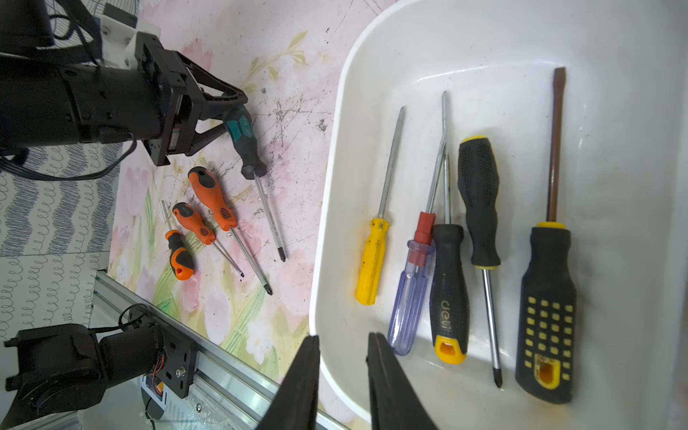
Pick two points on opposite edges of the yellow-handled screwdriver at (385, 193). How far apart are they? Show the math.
True size: about 16.3 cm
Edge pixels: (363, 304), (403, 106)
Size in the image = sqrt((403 - 363)^2 + (304 - 106)^2) = 202 px
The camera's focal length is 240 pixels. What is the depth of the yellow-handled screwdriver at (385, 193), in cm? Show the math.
Distance from the camera = focal length * true size / size in the image = 240 * 16.3 / 202 = 19.4 cm
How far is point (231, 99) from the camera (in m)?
0.272
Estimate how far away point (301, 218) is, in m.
0.267
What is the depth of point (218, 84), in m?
0.273
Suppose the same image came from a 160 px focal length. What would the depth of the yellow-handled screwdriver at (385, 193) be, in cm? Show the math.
Distance from the camera = focal length * true size / size in the image = 160 * 16.3 / 202 = 12.9 cm
